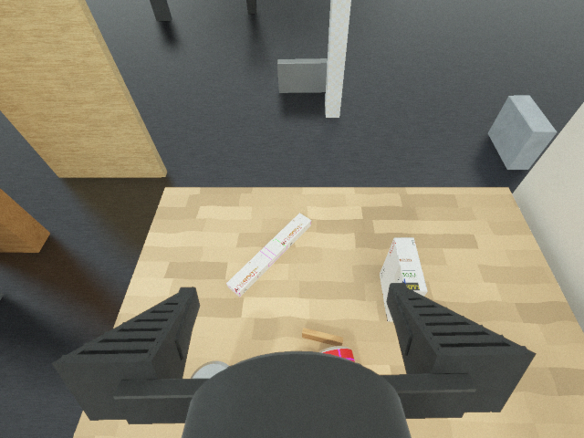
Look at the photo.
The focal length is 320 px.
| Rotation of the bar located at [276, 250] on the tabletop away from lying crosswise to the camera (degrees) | 50 |
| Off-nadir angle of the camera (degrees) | 37 |
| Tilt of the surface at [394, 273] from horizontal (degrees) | 90 |
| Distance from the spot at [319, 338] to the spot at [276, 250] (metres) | 0.17 |
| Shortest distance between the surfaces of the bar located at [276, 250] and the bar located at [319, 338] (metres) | 0.12 |
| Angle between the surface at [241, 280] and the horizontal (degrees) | 0 |
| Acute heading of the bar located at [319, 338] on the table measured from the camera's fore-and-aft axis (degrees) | 73 |
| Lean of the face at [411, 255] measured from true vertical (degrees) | 90 |
